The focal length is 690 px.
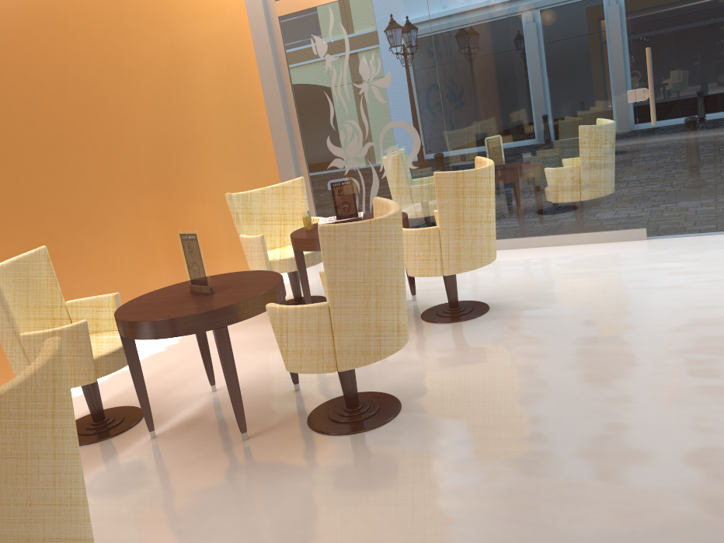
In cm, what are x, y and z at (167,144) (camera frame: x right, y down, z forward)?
(-162, -105, 575)

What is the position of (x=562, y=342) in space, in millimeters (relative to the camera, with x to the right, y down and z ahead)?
(1129, 399, 3890)

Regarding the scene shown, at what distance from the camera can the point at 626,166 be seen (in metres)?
5.77

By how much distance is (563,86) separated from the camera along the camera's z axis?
19.1 feet

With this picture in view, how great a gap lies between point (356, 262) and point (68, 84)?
124 inches

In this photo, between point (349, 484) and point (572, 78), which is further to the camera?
point (572, 78)

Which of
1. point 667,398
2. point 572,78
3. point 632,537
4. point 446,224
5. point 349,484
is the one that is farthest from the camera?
point 572,78

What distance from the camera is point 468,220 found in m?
4.31

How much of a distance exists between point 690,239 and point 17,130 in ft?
16.7

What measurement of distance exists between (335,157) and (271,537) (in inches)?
194

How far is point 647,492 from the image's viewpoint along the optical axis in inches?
93.6

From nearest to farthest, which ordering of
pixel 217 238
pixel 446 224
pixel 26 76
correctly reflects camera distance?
pixel 446 224, pixel 26 76, pixel 217 238

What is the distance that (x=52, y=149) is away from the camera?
4.75 meters

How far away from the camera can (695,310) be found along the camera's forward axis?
4.02 meters

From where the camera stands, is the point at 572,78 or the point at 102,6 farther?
the point at 572,78

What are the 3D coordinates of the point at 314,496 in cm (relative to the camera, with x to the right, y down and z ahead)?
(-19, 89, 273)

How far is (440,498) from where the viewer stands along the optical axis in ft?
8.40

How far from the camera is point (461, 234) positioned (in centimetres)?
432

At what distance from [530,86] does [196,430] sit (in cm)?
409

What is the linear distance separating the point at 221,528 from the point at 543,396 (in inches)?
62.2

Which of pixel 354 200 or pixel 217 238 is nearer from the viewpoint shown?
pixel 354 200

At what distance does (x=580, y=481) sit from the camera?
8.24 ft

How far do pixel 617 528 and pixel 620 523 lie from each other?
0.03 m
